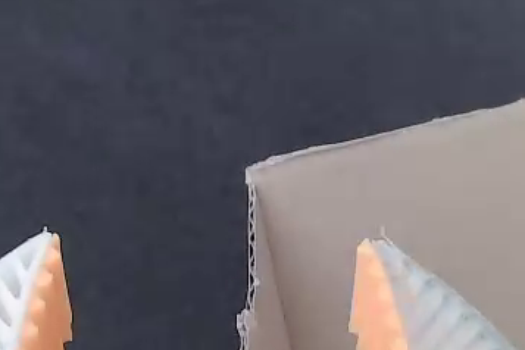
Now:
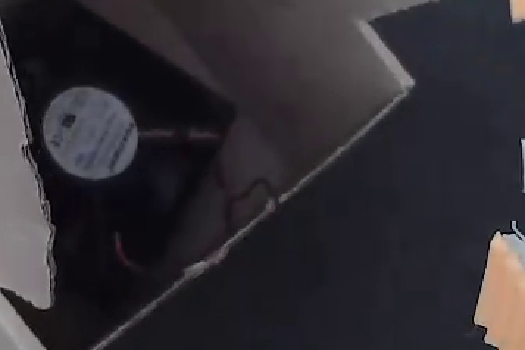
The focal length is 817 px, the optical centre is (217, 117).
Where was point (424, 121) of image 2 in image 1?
out of view
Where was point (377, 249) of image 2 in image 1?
out of view
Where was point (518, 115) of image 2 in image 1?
out of view
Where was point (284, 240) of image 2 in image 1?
out of view
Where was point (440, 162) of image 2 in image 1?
out of view
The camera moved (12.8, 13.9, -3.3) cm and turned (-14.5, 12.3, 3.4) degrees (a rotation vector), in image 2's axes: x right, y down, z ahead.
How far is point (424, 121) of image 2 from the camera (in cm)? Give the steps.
Same point in image 1: out of view, so can't triangulate
Depth by eye ≈ 41.4 cm
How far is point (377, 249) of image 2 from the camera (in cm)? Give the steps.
Same point in image 1: out of view, so can't triangulate
Depth by eye ≈ 36.8 cm
